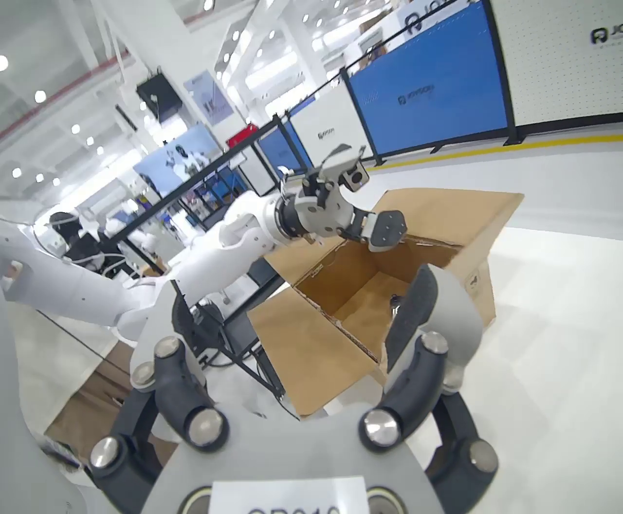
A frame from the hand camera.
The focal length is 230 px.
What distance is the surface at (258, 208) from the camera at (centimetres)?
Approximately 36.4 centimetres.
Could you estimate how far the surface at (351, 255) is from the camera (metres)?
0.625 metres or so.
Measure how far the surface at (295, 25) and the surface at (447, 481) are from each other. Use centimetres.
About 595.4 centimetres apart.
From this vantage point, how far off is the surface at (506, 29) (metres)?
1.392 metres.
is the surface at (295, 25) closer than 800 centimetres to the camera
yes
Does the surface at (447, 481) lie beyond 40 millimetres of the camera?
yes
